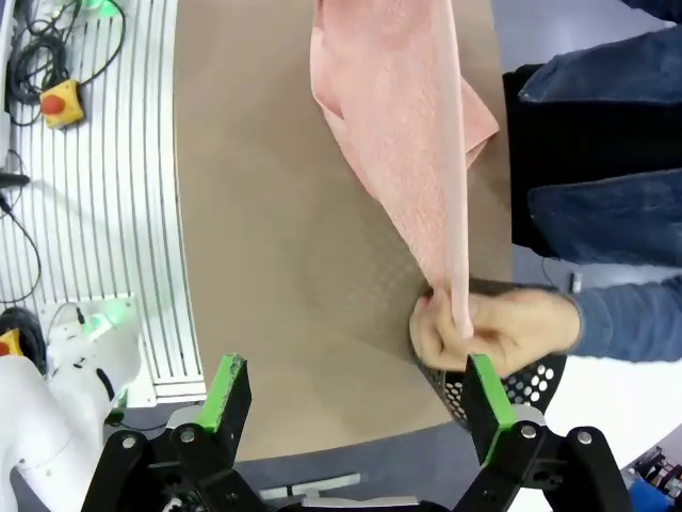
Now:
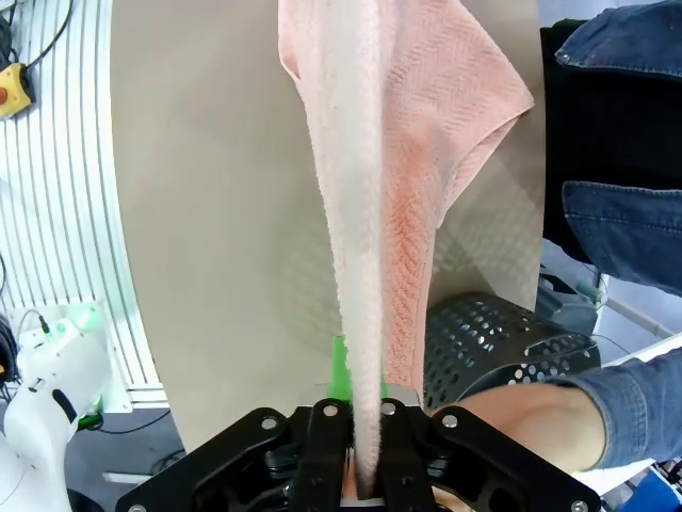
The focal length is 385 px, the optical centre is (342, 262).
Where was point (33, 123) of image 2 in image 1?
[83, 135]
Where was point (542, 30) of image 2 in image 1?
[505, 75]
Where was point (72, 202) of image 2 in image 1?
[117, 207]
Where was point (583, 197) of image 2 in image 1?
[545, 199]
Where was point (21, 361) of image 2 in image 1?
[53, 351]
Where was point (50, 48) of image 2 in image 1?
[102, 72]
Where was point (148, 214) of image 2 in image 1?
[204, 211]
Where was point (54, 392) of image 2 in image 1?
[98, 370]
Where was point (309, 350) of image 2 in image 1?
[331, 328]
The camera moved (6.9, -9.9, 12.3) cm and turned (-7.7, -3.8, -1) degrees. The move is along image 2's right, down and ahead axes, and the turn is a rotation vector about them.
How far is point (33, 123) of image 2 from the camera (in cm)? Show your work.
In image 1: (83, 135)
Lens distortion: too large to triangulate
Depth ≈ 48.4 cm
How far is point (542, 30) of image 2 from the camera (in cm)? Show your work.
In image 1: (505, 75)
Lens distortion: too large to triangulate
Depth ≈ 49.8 cm
